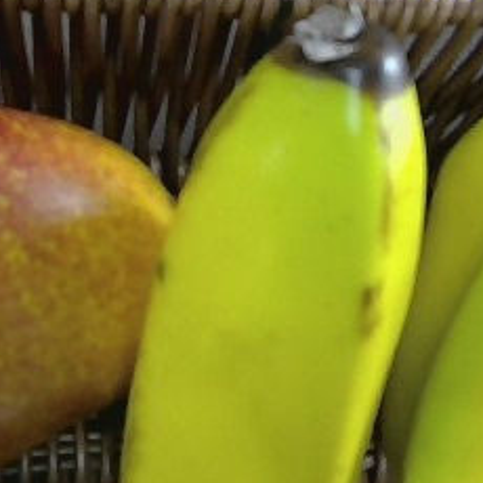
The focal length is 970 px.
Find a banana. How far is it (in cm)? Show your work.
Position in the image: (290, 255)
Opposite edges: (153, 291), (394, 342)
Size in the image = sqrt((394 - 153)^2 + (342 - 291)^2) = 246 px
Actual size: about 3.0 cm
Depth = focal length * actual size / size in the image = 970 * 3.0 / 246 = 11.8 cm
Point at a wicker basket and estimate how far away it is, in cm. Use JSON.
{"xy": [131, 55], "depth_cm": 16.6}
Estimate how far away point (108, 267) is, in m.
0.139
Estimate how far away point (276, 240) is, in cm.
11.4
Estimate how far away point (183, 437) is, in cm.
12.0
